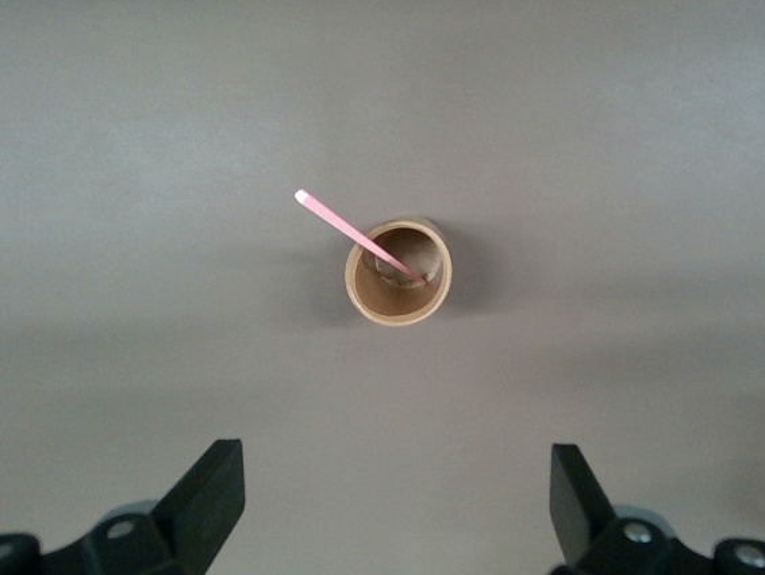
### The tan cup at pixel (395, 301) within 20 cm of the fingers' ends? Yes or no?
No.

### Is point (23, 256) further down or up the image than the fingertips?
Up.

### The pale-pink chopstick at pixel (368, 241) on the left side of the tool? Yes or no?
Yes.

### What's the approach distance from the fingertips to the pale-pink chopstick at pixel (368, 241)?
23.4 cm.

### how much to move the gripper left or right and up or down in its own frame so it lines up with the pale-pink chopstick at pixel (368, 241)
Left 3.7 cm, up 4.9 cm.

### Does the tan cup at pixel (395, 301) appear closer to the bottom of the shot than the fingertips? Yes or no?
No.

